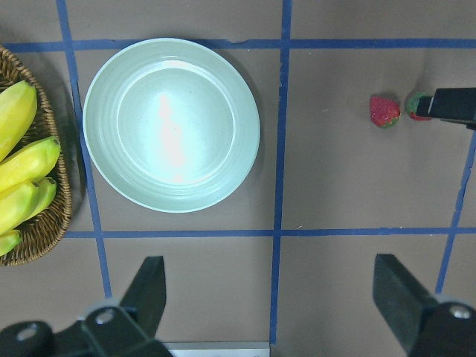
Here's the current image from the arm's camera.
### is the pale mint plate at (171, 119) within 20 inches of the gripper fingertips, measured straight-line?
Yes

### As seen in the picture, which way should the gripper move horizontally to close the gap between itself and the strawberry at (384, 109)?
Right

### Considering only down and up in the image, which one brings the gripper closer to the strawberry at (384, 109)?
Up

